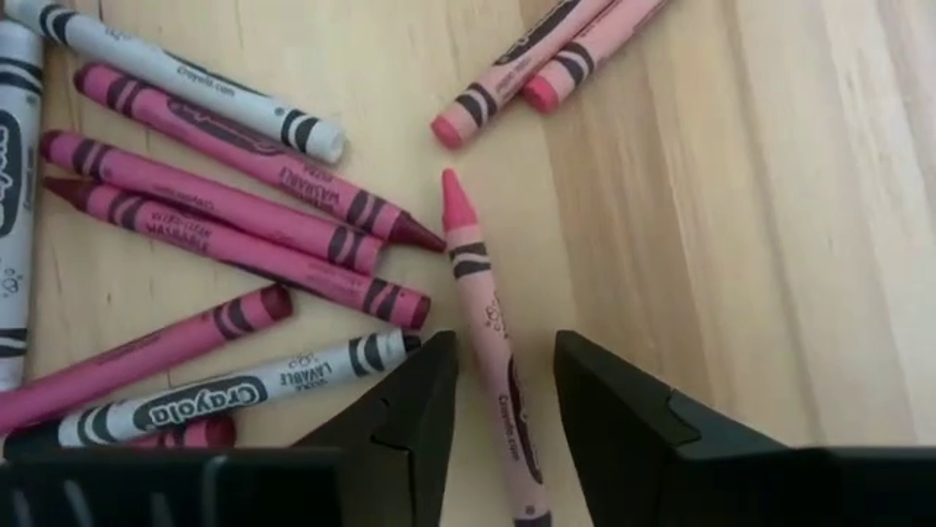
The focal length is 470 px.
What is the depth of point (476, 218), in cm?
10.7
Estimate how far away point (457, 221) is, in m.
0.104
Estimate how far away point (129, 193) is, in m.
0.103
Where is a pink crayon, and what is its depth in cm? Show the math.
Position in the image: (294, 229)
Edge pixels: (41, 142), (378, 258)
Size in the image = sqrt((378 - 41)^2 + (258 - 142)^2) = 356 px
Real size ≈ 7.9 cm
Distance from the camera = focal length * real size / size in the image = 470 * 7.9 / 356 = 10.4 cm
